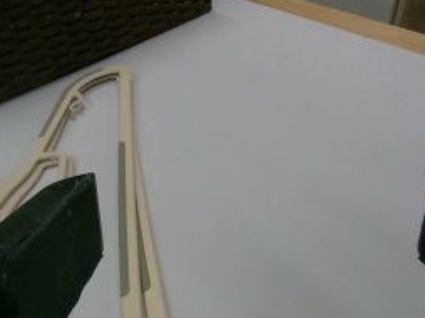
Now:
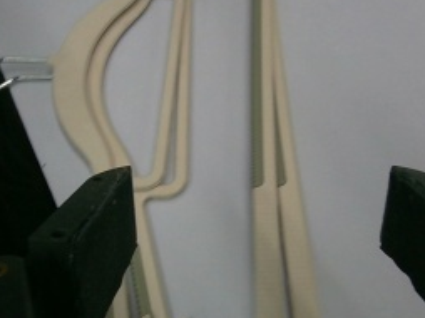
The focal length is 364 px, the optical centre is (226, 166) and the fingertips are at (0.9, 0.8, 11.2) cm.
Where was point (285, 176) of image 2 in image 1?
[149, 282]
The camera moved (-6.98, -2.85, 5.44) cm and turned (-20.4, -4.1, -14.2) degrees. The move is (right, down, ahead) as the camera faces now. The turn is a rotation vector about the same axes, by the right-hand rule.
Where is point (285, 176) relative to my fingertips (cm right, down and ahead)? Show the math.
In image 1: (149, 282)
Lens distortion: small
Corrected for the turn = (149, 282) rotated by (20.4, 4.1, 14.2) degrees = (169, 131)
Disparity in x = 169 − 285 = -116 px
Pixels from centre = 169 − 226 = -57 px
Depth = (focal length × move right − pixels from centre × move ahead) ÷ disparity = (364 × (-6.98) − (-57) × 5.44) ÷ (-116) = (-2540.72 − (-310.08)) ÷ (-116) = -2230.64 ÷ (-116) = 19.2 cm
Right of the camera = (x − centre x) × depth ÷ focal length = (285 − 226) × 19.2 ÷ 364 = 3.1 cm
Down from the camera = (y − centre y) × depth ÷ focal length = (176 − 166) × 19.2 ÷ 364 = 0.5 cm
From the fingertips = (right, down, depth) − fingertips = (3.1, 0.5, 19.2) − (0.9, 0.8, 11.2) = (2.2, -0.3, 8.0) cm
Between the fingers? no
